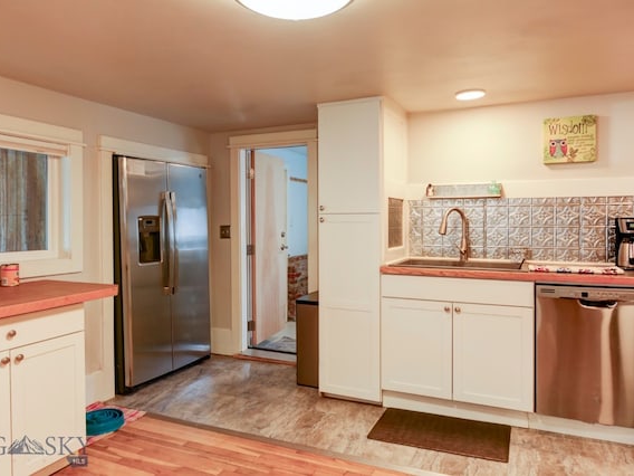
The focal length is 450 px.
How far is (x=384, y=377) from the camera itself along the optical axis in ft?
9.85

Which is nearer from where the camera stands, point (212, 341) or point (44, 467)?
point (44, 467)

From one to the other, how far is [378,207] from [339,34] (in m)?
1.26

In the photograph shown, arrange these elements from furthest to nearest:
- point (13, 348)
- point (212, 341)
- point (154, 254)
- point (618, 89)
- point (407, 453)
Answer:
point (212, 341) → point (154, 254) → point (618, 89) → point (407, 453) → point (13, 348)

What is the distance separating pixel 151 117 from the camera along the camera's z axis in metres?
3.58

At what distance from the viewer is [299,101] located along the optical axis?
3.11 m

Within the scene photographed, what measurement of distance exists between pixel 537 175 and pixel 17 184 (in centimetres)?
342

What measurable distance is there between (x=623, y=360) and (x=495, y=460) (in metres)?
0.90

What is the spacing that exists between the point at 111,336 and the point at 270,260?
1.80 meters

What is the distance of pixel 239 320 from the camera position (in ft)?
13.6

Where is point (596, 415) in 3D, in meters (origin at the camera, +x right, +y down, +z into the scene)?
(1.55, 0.98, 2.52)

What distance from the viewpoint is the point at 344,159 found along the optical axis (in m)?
3.09

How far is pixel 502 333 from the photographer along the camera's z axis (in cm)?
271

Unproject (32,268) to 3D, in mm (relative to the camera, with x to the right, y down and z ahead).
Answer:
(-1701, 184, 2698)

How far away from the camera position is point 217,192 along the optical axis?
166 inches

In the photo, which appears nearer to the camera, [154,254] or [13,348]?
[13,348]

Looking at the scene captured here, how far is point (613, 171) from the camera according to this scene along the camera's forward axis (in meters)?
3.04

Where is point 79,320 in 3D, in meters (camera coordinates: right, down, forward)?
(-1.19, 0.41, 2.26)

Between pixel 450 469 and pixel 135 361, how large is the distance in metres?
2.24

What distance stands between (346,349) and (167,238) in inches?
63.7

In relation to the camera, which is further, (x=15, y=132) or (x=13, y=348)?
(x=15, y=132)

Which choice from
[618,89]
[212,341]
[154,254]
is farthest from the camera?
[212,341]

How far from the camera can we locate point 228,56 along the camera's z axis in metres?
2.25
